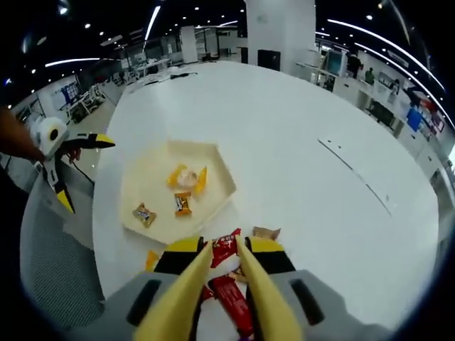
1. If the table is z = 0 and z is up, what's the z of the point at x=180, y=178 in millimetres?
approximately 22 millimeters
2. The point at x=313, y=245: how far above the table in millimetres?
approximately 0 millimeters
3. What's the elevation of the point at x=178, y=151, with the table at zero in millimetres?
approximately 16 millimeters
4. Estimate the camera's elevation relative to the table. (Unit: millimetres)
approximately 217 millimeters
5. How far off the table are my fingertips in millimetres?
approximately 84 millimeters
